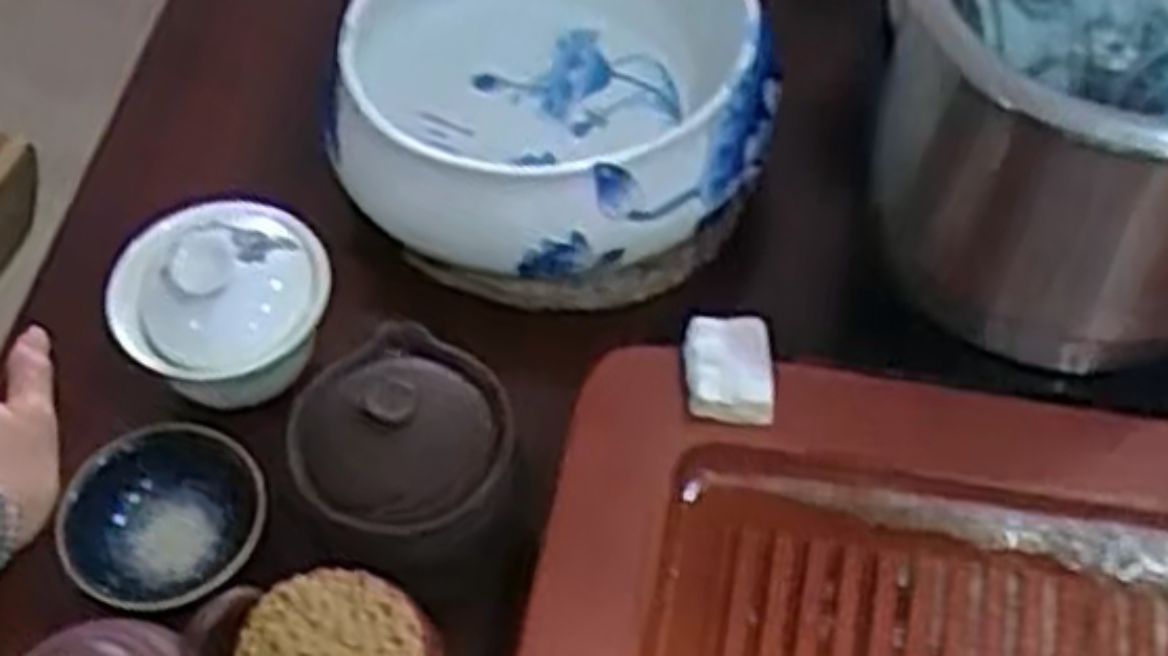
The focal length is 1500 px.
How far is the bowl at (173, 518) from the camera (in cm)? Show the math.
Endpoints: (54, 518), (266, 518)
Physical span ≈ 8.6 cm
Span in the image = 266 - 54 = 212 px
Depth = focal length × physical span / span in the image = 1500 × 8.6 / 212 = 60.8 cm
